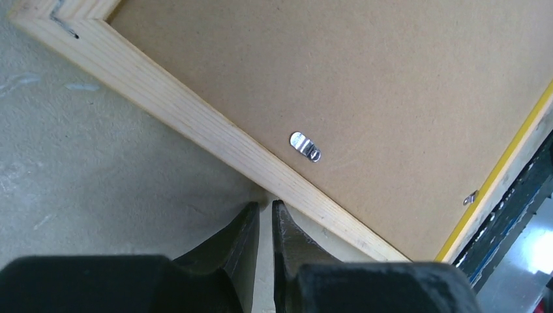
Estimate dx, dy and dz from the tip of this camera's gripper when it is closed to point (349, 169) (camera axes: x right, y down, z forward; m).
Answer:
(0.049, -0.019, 0.018)

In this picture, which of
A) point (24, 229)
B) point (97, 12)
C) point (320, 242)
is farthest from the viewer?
point (320, 242)

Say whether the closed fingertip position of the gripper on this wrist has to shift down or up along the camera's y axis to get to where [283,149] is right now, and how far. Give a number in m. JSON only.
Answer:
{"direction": "up", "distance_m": 0.030}

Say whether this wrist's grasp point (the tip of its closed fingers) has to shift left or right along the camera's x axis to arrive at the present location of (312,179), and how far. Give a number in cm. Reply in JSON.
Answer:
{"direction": "right", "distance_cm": 2.5}

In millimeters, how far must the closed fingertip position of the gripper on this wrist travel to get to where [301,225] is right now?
33

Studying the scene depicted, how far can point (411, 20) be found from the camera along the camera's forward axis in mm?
155

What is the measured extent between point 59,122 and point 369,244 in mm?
182

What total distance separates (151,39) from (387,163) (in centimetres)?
15.2

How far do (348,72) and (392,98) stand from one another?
0.04 m

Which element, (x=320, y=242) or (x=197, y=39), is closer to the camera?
(x=197, y=39)

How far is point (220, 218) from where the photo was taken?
0.465 ft

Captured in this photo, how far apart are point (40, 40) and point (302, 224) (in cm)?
14.3

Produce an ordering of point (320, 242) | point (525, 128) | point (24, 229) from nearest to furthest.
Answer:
point (24, 229) < point (320, 242) < point (525, 128)

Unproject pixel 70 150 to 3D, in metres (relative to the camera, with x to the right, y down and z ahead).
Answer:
(-0.075, -0.003, 0.100)

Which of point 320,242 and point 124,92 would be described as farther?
point 320,242

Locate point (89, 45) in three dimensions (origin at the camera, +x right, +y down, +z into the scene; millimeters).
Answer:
(-56, -33, 81)

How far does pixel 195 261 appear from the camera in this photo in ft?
0.23

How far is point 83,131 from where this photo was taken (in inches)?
3.93

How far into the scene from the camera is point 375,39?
14.5 cm

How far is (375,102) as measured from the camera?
16.0 centimetres

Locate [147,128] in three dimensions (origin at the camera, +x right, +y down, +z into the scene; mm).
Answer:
(-53, -12, 110)

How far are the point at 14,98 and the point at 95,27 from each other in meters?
0.04

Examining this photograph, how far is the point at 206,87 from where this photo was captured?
10.8cm

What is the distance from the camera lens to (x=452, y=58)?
18.4 centimetres

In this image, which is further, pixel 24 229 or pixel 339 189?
pixel 339 189

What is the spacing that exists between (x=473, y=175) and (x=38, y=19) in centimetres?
30.8

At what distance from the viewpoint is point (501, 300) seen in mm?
479
